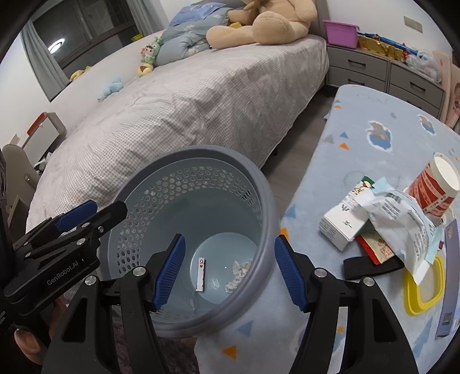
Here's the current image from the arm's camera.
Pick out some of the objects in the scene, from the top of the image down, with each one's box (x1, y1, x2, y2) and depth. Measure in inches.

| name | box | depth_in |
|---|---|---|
| gray plastic basket | [98, 146, 279, 337] | 13.9 |
| white milk carton | [319, 176, 374, 251] | 5.4 |
| crumpled tissue | [225, 261, 252, 294] | 13.8 |

